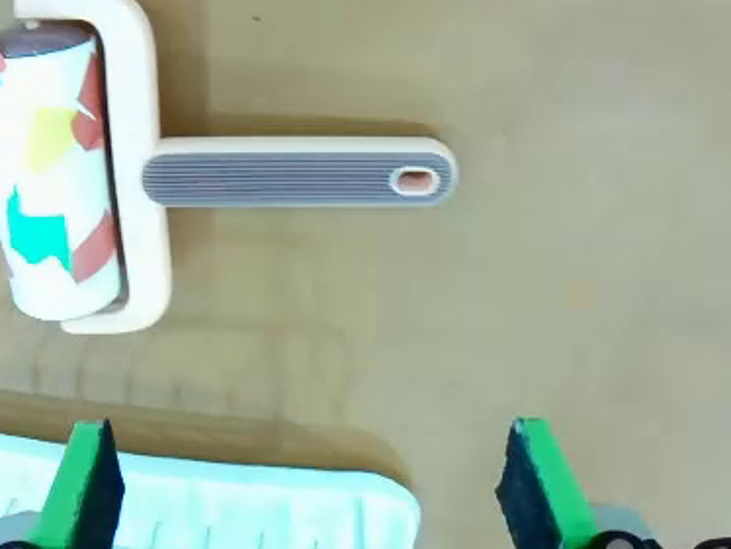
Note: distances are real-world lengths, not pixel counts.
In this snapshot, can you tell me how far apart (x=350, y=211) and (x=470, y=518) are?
0.662 ft

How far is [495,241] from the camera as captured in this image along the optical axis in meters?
0.286

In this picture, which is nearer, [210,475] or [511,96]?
[511,96]

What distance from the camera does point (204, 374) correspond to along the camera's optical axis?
1.092ft

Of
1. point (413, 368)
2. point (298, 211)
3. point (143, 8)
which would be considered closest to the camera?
point (143, 8)

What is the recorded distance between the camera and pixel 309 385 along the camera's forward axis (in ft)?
1.093

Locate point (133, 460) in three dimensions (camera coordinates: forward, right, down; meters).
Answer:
(0.335, -0.114, 0.094)

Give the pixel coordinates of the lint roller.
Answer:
(49,180)

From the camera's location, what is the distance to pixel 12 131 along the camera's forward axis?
207 millimetres

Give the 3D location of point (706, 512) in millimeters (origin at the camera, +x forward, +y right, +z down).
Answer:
(377, 203, 144)

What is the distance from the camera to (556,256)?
0.288m

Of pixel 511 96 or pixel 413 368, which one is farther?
pixel 413 368

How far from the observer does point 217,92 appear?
0.255 m

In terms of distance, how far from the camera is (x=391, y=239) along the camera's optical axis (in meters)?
0.288

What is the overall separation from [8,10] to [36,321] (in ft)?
0.502

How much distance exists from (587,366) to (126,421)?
0.765 ft

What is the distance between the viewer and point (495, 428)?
34.3 centimetres

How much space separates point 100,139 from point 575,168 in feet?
0.578
